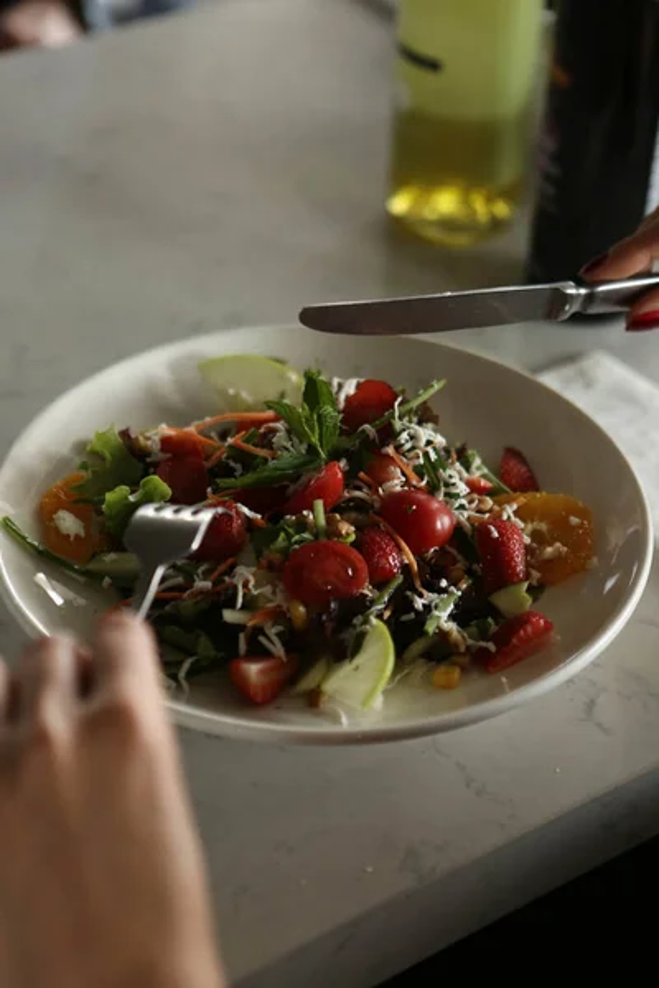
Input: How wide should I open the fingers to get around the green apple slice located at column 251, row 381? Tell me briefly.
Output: Looks like 2.8 cm.
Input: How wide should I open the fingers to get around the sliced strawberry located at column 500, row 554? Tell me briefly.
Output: Looks like 2.0 cm.
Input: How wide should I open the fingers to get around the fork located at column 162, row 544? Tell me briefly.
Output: Looks like 2.7 cm.
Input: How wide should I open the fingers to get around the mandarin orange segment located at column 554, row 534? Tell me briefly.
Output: Looks like 4.2 cm.
